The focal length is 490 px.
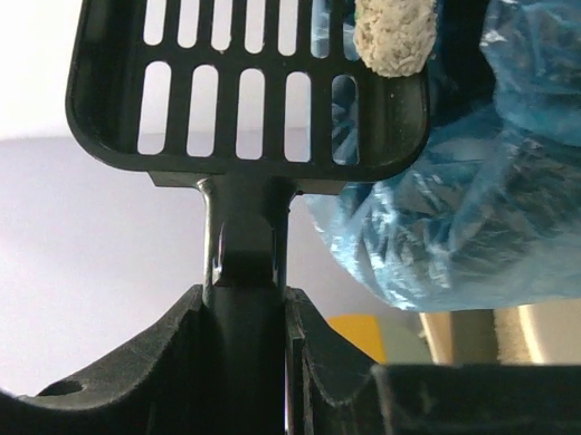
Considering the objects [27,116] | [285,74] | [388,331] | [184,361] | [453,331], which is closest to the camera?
[184,361]

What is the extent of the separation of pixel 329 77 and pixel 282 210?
5.5cm

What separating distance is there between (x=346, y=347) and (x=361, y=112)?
3.67 inches

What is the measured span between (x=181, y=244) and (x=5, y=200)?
352mm

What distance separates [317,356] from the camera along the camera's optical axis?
0.283 feet

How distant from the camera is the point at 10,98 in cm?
79.7

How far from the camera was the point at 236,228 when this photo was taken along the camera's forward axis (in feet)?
0.399

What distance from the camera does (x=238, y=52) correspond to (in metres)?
0.157

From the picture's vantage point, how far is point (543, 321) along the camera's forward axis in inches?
13.45

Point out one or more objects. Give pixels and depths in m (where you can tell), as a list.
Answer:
- black scoop (250, 68): 0.158 m
- blue liner (570, 168)

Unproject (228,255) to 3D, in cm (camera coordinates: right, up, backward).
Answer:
(-1.6, -1.0, -12.0)

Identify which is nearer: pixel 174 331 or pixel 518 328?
pixel 174 331

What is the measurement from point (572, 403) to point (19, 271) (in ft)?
3.333

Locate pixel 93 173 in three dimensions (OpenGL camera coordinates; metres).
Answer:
(-0.389, 0.087, -0.939)

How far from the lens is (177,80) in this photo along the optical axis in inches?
5.90

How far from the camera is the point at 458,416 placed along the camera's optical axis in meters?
0.033

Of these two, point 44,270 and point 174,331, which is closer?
point 174,331

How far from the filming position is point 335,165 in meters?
0.134
